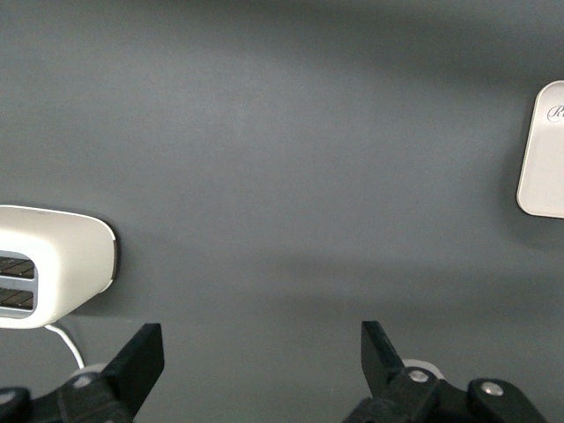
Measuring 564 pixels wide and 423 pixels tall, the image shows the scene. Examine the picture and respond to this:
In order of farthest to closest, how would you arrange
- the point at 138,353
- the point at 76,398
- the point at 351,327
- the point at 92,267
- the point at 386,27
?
the point at 351,327, the point at 386,27, the point at 92,267, the point at 138,353, the point at 76,398

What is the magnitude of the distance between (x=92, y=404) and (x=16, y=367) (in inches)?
27.65

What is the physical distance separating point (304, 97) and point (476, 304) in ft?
1.53

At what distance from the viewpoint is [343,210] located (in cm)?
57.4

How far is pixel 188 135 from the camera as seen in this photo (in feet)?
1.82

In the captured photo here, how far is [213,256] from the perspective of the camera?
58.3 cm

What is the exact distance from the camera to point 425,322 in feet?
1.98

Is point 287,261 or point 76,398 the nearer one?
point 76,398

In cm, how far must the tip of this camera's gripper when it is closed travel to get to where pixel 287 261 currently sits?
42.2

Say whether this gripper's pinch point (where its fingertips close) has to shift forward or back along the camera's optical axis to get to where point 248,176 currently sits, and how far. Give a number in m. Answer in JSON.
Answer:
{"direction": "forward", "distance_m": 0.401}

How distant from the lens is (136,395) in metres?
0.12

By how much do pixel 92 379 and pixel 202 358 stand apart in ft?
1.79

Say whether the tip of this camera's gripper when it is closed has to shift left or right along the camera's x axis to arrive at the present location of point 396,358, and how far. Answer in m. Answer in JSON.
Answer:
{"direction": "right", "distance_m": 0.049}

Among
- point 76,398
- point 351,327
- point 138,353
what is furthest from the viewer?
point 351,327

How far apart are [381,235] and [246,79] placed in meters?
0.34

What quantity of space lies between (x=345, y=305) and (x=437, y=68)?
0.42 m

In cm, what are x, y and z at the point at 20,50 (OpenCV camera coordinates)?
(-41.5, -25.9, 53.3)

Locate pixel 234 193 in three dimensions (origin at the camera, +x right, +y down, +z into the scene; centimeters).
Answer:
(-8.3, -3.6, 56.8)

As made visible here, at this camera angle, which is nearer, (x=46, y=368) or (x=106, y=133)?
(x=106, y=133)

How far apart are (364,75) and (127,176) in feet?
1.38

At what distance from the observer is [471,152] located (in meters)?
0.56

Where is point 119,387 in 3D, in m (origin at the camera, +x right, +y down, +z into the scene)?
(-0.056, 0.058, 0.115)

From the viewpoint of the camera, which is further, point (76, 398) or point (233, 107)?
point (233, 107)

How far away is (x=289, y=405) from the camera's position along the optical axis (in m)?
0.62

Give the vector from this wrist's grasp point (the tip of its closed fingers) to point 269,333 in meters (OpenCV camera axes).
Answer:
(-0.017, 0.147, 0.439)

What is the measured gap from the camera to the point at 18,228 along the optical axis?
443 mm

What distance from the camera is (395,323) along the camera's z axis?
60.3 cm
